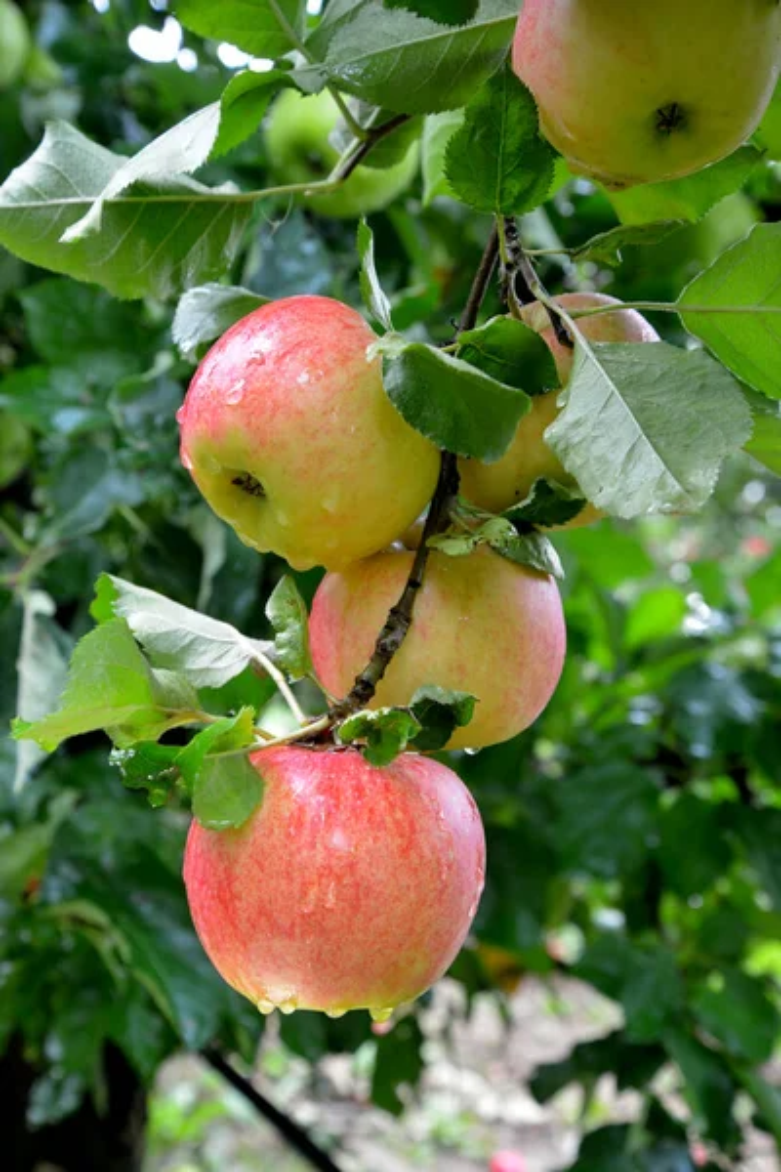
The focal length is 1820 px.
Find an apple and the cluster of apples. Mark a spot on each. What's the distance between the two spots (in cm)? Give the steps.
Apple: pixel (340, 883), depth ≈ 46.2 cm
Cluster of apples: pixel (477, 629), depth ≈ 49.9 cm
Gap in the image plane ≈ 7.3 cm
Depth gap = 49.9 - 46.2 = 3.7 cm
Total distance = √(gap in the image plane² + depth gap²) = √(7.3² + 3.7²) = 8.2 cm
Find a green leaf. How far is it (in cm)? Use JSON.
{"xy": [647, 426], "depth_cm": 45.5}
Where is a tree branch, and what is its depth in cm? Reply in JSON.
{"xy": [432, 526], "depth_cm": 49.2}
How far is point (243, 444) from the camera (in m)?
0.487
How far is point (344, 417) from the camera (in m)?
0.482
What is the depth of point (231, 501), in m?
0.510
